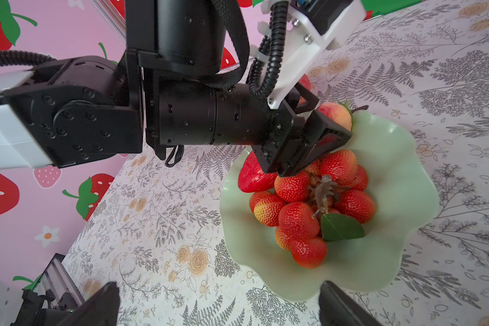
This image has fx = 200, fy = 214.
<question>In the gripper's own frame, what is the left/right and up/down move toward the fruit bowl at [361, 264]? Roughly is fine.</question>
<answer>14 cm right; 7 cm down</answer>
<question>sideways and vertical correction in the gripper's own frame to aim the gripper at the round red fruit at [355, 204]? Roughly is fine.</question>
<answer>15 cm right; 4 cm down</answer>
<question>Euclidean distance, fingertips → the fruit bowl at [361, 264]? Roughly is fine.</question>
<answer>approx. 18 cm</answer>
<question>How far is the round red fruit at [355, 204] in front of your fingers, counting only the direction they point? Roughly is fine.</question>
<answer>approx. 12 cm</answer>
